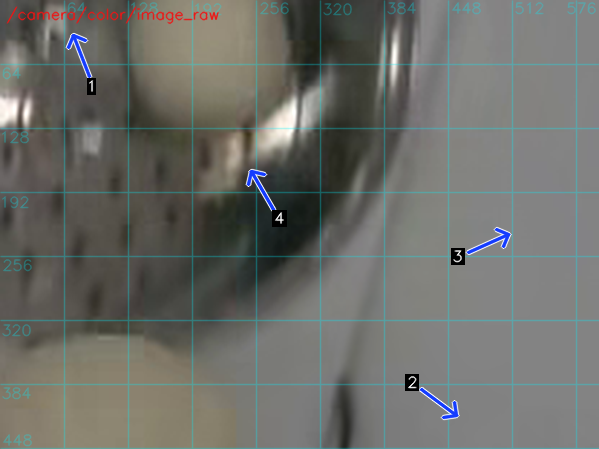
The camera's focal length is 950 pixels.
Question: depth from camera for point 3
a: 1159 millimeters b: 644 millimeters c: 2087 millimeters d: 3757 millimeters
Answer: b: 644 millimeters

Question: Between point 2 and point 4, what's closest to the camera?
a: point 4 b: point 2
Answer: a: point 4

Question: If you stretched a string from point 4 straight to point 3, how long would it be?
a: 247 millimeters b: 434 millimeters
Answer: a: 247 millimeters

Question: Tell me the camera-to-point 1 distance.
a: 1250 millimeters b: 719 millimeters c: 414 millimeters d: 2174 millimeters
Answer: c: 414 millimeters

